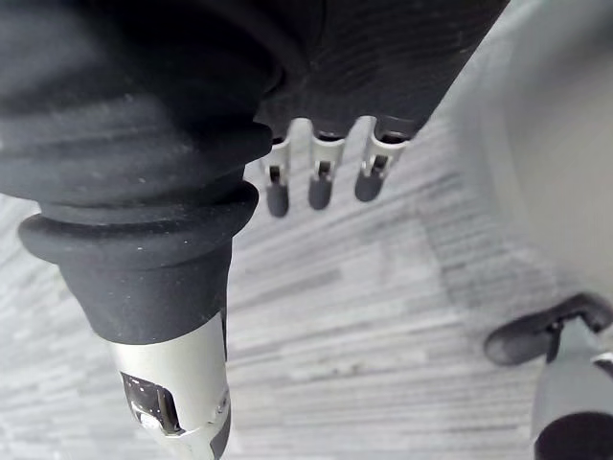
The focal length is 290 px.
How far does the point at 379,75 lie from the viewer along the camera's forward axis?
94 millimetres

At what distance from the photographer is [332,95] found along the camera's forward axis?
0.103 meters

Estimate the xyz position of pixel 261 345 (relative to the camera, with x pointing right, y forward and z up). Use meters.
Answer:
(-0.091, 0.697, -0.251)

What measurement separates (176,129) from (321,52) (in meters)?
0.049

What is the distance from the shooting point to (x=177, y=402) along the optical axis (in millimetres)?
146

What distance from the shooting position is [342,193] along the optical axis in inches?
22.36

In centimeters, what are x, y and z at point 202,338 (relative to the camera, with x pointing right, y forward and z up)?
(-4.0, 12.1, -4.1)

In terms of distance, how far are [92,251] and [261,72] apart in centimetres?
5.5

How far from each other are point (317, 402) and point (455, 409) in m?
0.280

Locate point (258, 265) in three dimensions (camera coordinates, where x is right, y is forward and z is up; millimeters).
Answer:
(-94, 670, -57)

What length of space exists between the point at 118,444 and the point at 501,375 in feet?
3.989

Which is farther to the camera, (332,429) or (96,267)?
(332,429)

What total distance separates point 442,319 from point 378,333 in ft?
0.391

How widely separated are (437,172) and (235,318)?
551mm

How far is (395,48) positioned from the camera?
0.272ft

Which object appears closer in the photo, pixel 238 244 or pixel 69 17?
pixel 69 17

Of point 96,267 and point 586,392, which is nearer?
point 96,267

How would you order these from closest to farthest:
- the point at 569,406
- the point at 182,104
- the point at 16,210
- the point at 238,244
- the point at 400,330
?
1. the point at 182,104
2. the point at 569,406
3. the point at 400,330
4. the point at 238,244
5. the point at 16,210

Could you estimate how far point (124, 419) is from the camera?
3.198 ft

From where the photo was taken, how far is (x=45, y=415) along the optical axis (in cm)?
124.4

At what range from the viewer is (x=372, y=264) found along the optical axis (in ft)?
1.844

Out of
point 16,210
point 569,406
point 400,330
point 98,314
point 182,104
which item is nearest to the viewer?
point 182,104

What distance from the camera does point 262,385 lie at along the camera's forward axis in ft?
2.336
